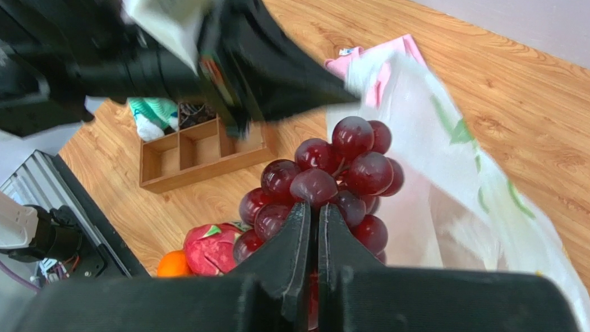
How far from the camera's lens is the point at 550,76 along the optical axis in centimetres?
53.5

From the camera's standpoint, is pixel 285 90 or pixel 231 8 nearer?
pixel 231 8

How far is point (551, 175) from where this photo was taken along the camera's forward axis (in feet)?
1.597

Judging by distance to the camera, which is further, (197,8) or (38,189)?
(38,189)

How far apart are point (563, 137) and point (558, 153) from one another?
0.026 m

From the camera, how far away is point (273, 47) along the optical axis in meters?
0.244

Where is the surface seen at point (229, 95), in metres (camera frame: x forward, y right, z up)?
(0.249, -0.044, 0.048)

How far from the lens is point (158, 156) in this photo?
752 mm

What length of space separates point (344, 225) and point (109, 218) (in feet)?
2.476

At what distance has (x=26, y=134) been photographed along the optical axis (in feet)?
0.980

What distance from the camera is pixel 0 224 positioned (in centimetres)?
54.5

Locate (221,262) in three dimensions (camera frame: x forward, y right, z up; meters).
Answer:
(0.519, -0.104, -0.138)

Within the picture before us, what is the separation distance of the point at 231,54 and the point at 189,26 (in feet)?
0.090

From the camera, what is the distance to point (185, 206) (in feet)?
2.269

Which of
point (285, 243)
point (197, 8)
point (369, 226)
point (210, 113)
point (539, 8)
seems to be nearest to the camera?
point (285, 243)

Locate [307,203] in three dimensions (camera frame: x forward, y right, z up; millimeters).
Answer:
(140, 5, -15)

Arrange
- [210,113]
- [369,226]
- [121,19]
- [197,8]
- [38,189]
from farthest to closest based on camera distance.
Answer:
1. [38,189]
2. [210,113]
3. [121,19]
4. [197,8]
5. [369,226]

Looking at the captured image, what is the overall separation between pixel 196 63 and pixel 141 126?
0.549m

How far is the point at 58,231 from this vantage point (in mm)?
695

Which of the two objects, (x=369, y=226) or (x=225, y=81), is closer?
(x=369, y=226)

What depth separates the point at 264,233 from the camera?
0.494 feet

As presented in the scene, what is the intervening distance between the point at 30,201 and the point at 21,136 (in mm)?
689

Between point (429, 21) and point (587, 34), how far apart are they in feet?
0.817
